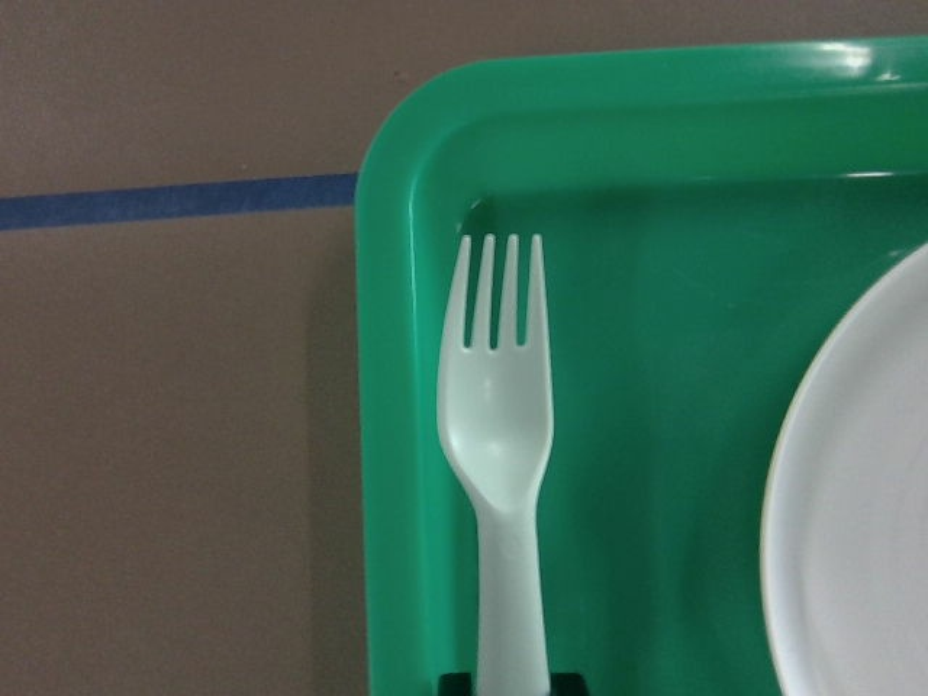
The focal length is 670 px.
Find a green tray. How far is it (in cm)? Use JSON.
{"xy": [717, 195], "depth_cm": 18.9}
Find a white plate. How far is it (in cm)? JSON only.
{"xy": [846, 506], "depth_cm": 17.9}
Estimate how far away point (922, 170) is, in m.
0.187
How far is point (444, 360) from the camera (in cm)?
16.1
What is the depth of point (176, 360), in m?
0.191
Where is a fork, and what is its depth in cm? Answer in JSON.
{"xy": [495, 387], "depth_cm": 15.9}
